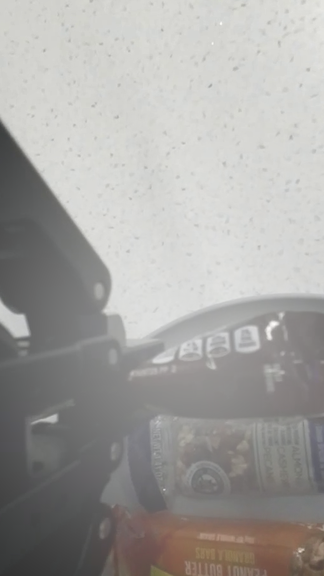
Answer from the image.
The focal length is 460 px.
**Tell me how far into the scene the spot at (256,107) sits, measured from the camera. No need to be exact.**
0.26 m

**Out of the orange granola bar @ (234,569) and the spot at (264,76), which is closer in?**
the orange granola bar @ (234,569)

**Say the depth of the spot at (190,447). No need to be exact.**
0.21 m

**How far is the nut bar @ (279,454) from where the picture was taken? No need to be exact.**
0.19 m

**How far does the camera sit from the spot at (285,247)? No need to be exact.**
0.23 m

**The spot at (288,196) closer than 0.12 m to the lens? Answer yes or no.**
no

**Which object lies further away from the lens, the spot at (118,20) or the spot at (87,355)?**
the spot at (118,20)

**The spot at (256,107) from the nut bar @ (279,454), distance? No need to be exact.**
0.18 m

